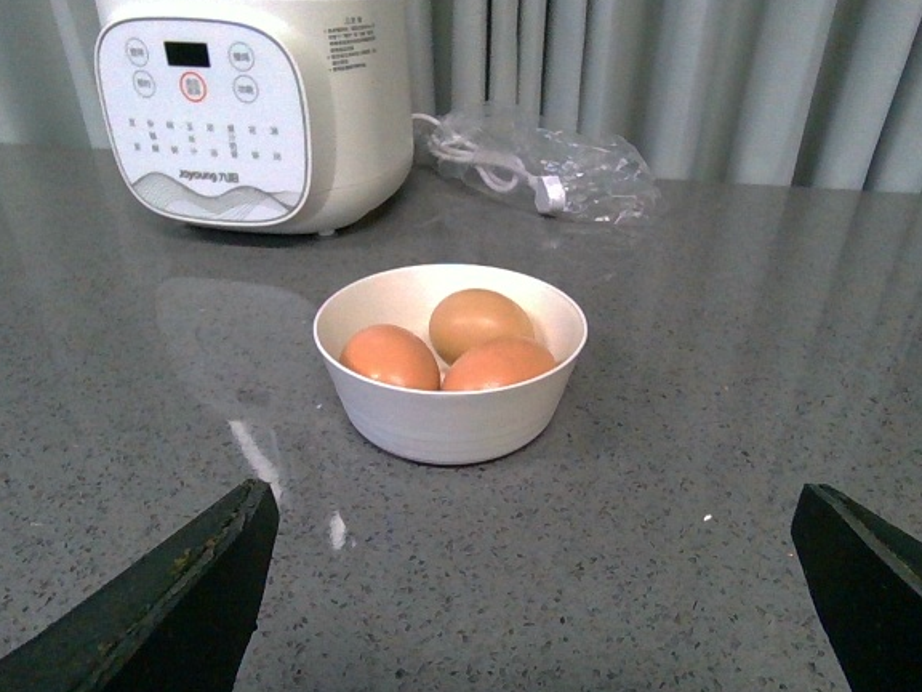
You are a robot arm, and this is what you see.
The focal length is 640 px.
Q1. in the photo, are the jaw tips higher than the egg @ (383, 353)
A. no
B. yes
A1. A

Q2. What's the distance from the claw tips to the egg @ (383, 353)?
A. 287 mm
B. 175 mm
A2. B

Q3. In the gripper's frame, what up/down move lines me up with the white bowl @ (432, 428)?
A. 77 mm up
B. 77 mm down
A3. B

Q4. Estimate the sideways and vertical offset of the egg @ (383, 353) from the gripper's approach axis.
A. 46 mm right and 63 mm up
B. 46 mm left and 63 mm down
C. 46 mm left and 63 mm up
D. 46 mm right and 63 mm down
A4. B

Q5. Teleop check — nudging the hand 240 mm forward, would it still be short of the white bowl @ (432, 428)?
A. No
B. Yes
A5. A

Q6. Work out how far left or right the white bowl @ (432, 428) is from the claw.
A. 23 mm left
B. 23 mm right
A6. A

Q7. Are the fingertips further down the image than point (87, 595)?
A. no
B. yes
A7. A

